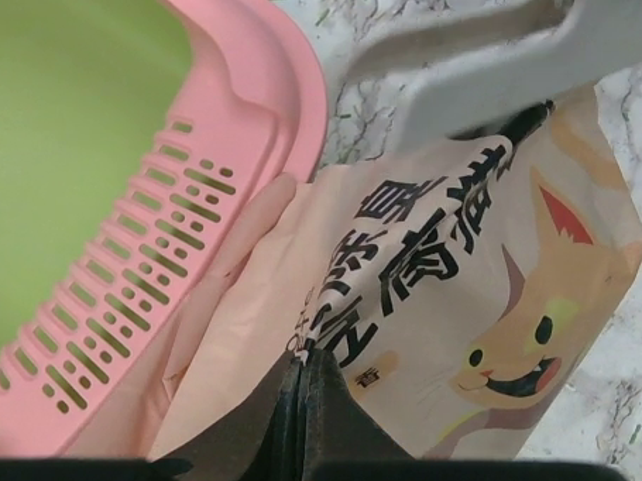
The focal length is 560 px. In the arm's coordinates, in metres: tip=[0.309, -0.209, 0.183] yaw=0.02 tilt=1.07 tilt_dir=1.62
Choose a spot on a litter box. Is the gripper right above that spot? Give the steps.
Litter box: at (261, 68)
Spot straight below the gripper: (334, 385)
Error right in the image: about -0.024 m
Error up in the image: about 0.128 m
Image right, in the arm's axes = (cos(yaw), sin(yaw)) = (cos(0.02), sin(0.02)) = (1.000, 0.020)
Image up, in the arm's axes = (-sin(yaw), cos(yaw)) = (-0.020, 1.000)
Move = error right * image right + error up * image up = -0.024 * (1.000, 0.020) + 0.128 * (-0.020, 1.000) = (-0.027, 0.128) m
Goal = tip + move = (0.309, -0.209) + (-0.027, 0.128) = (0.282, -0.081) m
Distance to move = sqrt((-0.027)^2 + 0.128^2) = 0.131 m
Lined up (within 0.02 m)? 0.131 >= 0.02, so no
